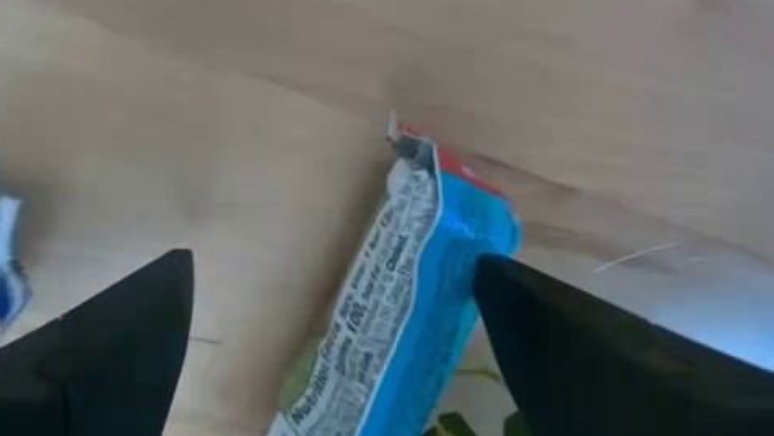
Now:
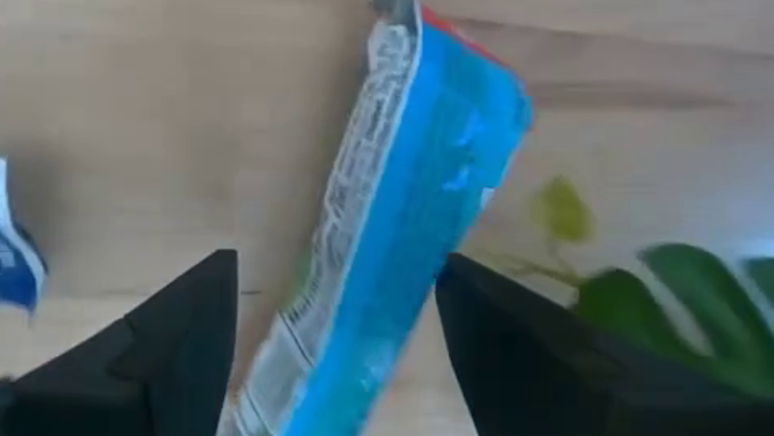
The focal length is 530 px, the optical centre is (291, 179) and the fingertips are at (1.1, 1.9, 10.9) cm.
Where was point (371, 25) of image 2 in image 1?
[392, 159]
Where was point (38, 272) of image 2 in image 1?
[18, 295]
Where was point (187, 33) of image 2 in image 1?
[215, 109]
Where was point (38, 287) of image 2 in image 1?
[14, 307]
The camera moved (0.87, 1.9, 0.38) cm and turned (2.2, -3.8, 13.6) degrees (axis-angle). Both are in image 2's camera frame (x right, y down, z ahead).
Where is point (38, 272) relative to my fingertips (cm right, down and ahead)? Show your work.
Same point in image 1: (18, 295)
Lens distortion: small
Without the rotation = (18, 295) rotated by (-2.2, 3.8, -13.6) degrees = (94, 369)
Parallax in y = 369 − 272 = 97 px
Pixels from centre = 369 − 179 = 190 px
Depth = (focal length × move down − pixels from centre × move ahead) / parallax = (530 × 1.9 − 190 × 0.38) / 97 = (1007 − 72.2) / 97 = 934.8 / 97 = 9.6 cm
Right of the camera = (x − centre x) × depth / focal length = (38 − 291) × 9.6 / 530 = -4.6 cm
Down from the camera = (y − centre y) × depth / focal length = (272 − 179) × 9.6 / 530 = 1.7 cm
From the fingertips = (right, down, depth) − fingertips = (-4.6, 1.7, 9.6) − (1.1, 1.9, 10.9) = (-5.7, -0.2, -1.3) cm
Would the fingertips close on that exact spot? no
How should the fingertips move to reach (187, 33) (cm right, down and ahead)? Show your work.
Same point in image 1: (215, 109)
Lens distortion: small
Without the rotation = (215, 109) rotated by (-2.2, 3.8, -13.6) degrees = (239, 145)
Parallax in y = 145 − 33 = 112 px
Pixels from centre = 145 − 179 = -34 px
Depth = (focal length × move down − pixels from centre × move ahead) / parallax = (530 × 1.9 − (-34) × 0.38) / 112 = (1007 − (-12.92)) / 112 = 1019.92 / 112 = 9.1 cm
Right of the camera = (x − centre x) × depth / focal length = (187 − 291) × 9.1 / 530 = -1.8 cm
Down from the camera = (y − centre y) × depth / focal length = (33 − 179) × 9.1 / 530 = -2.5 cm
From the fingertips = (right, down, depth) − fingertips = (-1.8, -2.5, 9.1) − (1.1, 1.9, 10.9) = (-2.9, -4.4, -1.8) cm
Would the fingertips close on that exact spot? no
